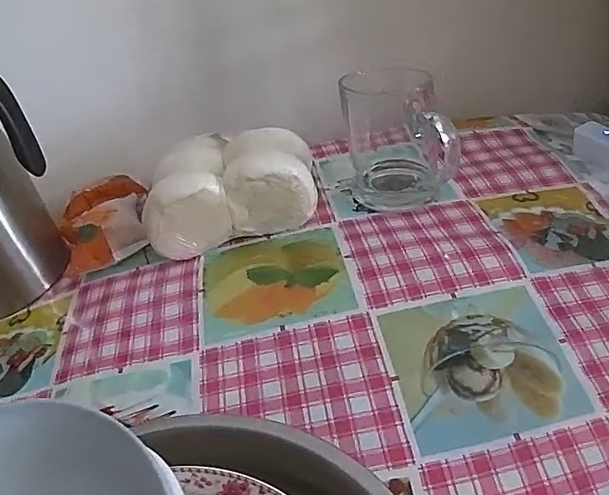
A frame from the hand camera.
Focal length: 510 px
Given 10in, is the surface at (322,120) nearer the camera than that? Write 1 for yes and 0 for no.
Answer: 0
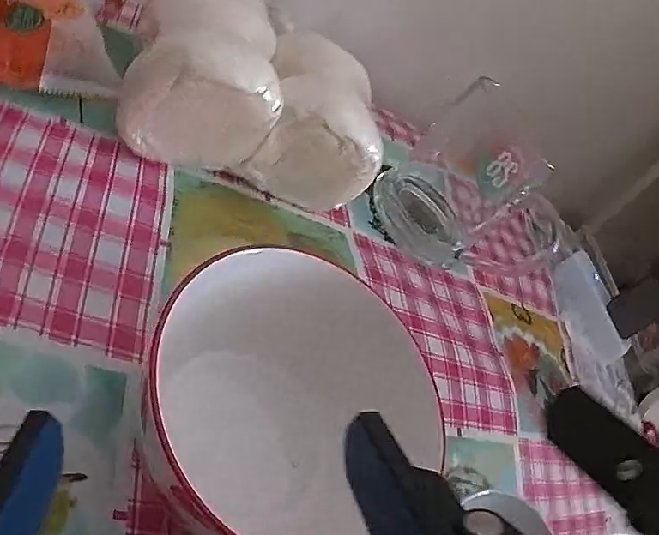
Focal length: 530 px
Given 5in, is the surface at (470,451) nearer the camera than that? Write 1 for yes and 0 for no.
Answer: 0
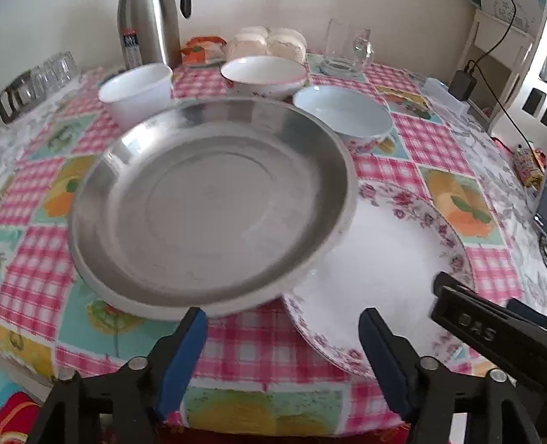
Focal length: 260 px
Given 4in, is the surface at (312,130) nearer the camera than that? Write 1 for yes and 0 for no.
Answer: 0
